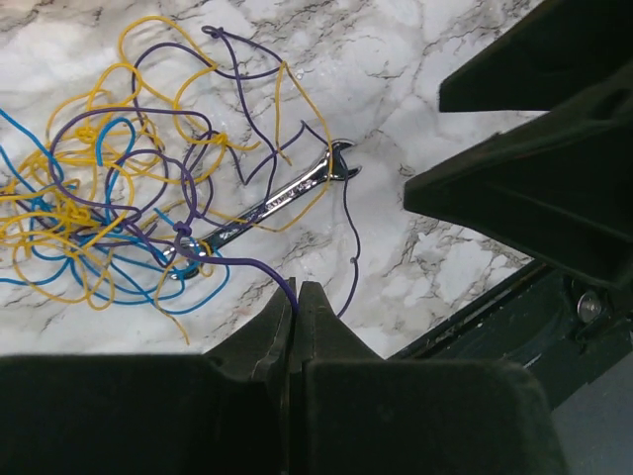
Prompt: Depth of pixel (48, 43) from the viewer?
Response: about 8.3 in

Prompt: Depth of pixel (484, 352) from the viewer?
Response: about 13.0 in

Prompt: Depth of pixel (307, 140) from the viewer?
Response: about 10.4 in

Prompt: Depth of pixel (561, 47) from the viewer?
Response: about 6.4 in

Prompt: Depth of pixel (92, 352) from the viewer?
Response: about 9.2 in

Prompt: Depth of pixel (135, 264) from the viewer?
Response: about 9.3 in

